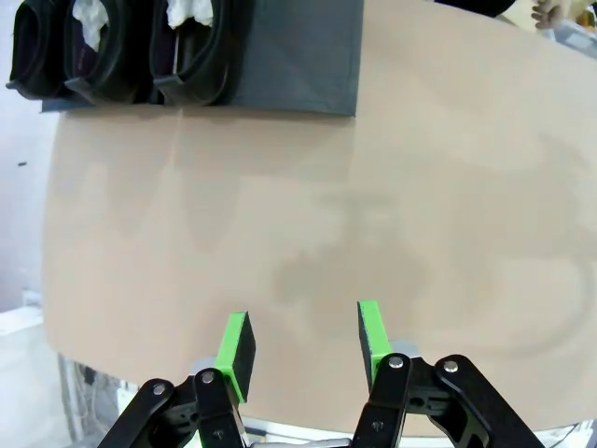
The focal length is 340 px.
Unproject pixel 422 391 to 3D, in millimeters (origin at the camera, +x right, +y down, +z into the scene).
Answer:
(38, 51, 93)

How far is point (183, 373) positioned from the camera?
41.6cm

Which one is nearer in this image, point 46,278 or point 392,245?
point 392,245

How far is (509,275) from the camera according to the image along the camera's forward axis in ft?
1.22

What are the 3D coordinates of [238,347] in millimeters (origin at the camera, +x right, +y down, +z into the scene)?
(-23, 45, 122)

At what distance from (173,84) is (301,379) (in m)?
0.36

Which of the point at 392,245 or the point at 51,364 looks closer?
the point at 392,245

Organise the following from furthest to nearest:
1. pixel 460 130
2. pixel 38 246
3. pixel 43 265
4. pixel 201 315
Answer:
pixel 38 246 → pixel 43 265 → pixel 201 315 → pixel 460 130

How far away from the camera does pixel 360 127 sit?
1.271 ft

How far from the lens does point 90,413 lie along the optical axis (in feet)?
4.75

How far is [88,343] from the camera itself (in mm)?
433

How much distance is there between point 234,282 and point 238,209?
0.09 m

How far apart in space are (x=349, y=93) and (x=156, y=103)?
0.721 feet

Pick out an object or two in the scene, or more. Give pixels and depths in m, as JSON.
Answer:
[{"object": "black stand", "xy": [289, 56], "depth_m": 0.321}]

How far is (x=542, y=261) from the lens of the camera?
36.5 centimetres

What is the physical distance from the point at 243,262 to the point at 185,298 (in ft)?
0.31

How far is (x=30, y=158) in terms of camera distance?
4.735ft

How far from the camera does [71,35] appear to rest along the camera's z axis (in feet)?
0.85
